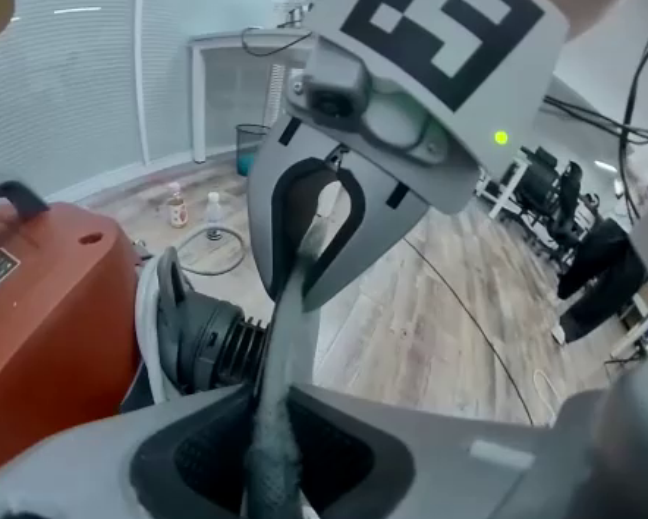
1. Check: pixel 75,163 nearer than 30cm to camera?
No.
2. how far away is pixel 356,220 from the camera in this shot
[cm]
12.5cm.
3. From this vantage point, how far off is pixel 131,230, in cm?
62.9cm.
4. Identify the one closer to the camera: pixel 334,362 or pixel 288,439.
Pixel 288,439.
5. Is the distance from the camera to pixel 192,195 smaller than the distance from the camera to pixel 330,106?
No.
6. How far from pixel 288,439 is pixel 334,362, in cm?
51.2cm.
